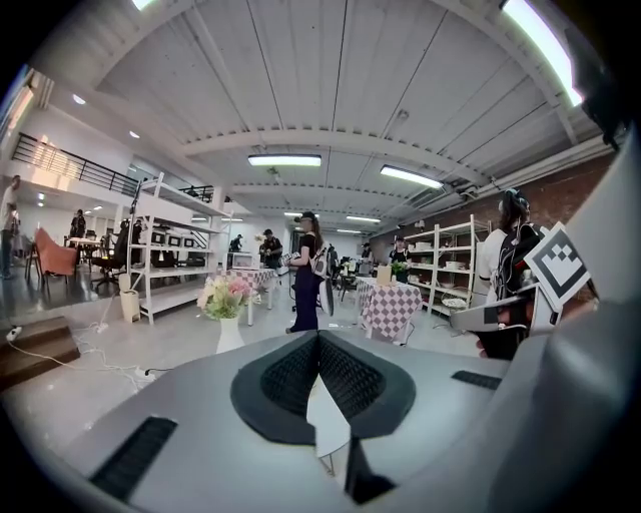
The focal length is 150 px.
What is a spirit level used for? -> A spirit level is used to check whether a surface is perfectly horizontal or vertical.
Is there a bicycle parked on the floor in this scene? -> No, there is no bicycle to be seen on the floor.
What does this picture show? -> It is a wide-angle view from a gripper of a large indoor space with white shelving, a vase of flowers, a table with a checkered cloth and several people.
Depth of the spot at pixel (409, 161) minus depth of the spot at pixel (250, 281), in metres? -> 0.3 m.
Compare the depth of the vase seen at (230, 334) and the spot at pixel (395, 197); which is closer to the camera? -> The vase seen at (230, 334).
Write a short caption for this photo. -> People work among shelves and tables in a bright, open workshop.
